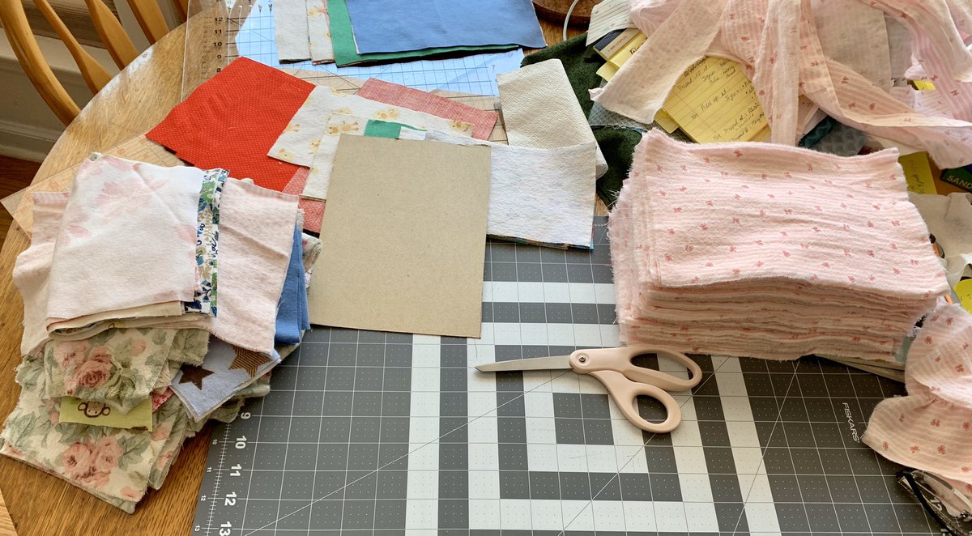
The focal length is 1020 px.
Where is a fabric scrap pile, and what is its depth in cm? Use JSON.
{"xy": [769, 253], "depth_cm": 88.0}
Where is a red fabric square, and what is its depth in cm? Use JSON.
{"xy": [236, 121], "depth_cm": 106.3}
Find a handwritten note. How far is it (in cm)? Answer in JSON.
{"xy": [715, 103], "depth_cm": 103.7}
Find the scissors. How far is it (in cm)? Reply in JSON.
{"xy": [620, 379], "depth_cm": 92.3}
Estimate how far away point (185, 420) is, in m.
0.859
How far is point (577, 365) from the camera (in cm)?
92.2
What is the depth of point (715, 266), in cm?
88.0
